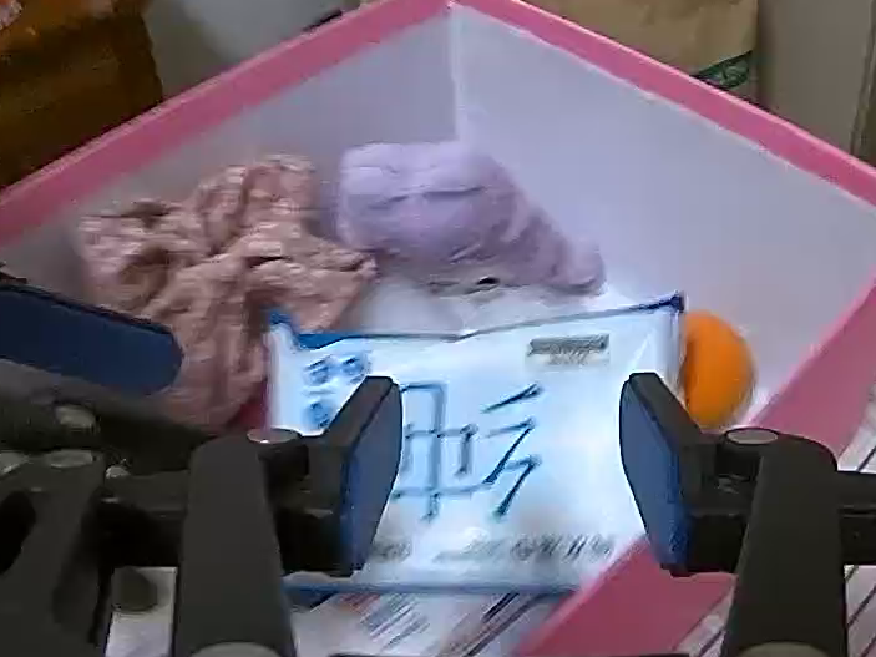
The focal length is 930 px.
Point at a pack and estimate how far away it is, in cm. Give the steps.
Position in the image: (484, 425)
Edge pixels: (473, 331), (488, 592)
Size in pixels = √((488 − 473)² + (592 − 331)²) = 261 px
Physical size ≈ 7.1 cm
Distance from the camera = focal length × physical size / size in pixels = 930 × 7.1 / 261 = 25.3 cm
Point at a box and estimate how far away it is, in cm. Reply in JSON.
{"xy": [720, 126], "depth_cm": 27.3}
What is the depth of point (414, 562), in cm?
23.7
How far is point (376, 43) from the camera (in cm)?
33.1
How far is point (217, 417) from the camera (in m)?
0.262
